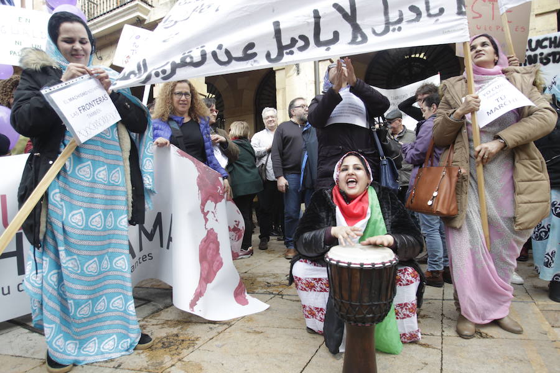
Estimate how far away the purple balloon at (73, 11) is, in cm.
225.4
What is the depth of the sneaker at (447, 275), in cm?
390.2
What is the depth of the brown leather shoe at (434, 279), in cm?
372.5
